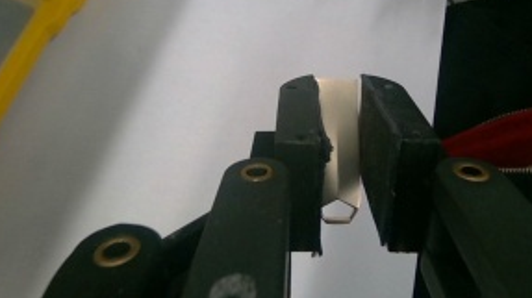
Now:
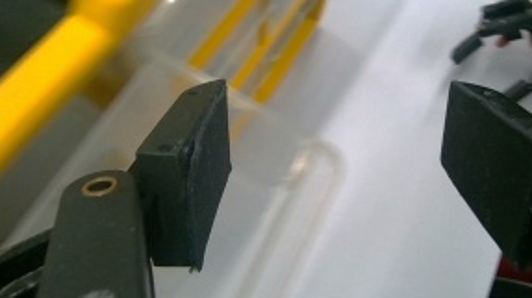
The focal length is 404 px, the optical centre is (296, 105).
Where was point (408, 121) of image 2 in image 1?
[287, 11]
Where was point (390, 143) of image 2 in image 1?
[267, 43]
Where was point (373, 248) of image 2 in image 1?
hidden
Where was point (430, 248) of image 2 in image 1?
hidden
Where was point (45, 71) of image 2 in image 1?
out of view
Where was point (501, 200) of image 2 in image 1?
on the gripper
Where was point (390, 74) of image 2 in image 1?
out of view
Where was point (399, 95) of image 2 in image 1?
out of view
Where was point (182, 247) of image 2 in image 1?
on the gripper
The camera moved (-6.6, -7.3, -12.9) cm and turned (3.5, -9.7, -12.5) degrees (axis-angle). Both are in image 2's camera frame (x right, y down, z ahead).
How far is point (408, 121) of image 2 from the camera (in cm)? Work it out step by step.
Same point in image 1: (287, 11)
Lens distortion: small
Corrected for the turn = (287, 11) rotated by (-3.5, 9.7, 12.5) degrees = (373, 43)
Shift in y = 43 - 121 = -78 px
Pixels from centre = 43 - 105 = -62 px
Depth = (focal length × move down - pixels from centre × move ahead) / shift = (404 × (-7.3) - (-62) × (-12.9)) / (-78) = (-2949.2 - 799.8) / (-78) = -3749 / (-78) = 48.1 cm
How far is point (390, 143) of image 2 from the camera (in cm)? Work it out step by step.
Same point in image 1: (267, 43)
Lens distortion: small
Corrected for the turn = (267, 43) rotated by (-3.5, 9.7, 12.5) degrees = (346, 70)
Shift in y = 70 - 143 = -73 px
Pixels from centre = 70 - 105 = -35 px
Depth = (focal length × move down - pixels from centre × move ahead) / shift = (404 × (-7.3) - (-35) × (-12.9)) / (-73) = (-2949.2 - 451.5) / (-73) = -3400.7 / (-73) = 46.6 cm
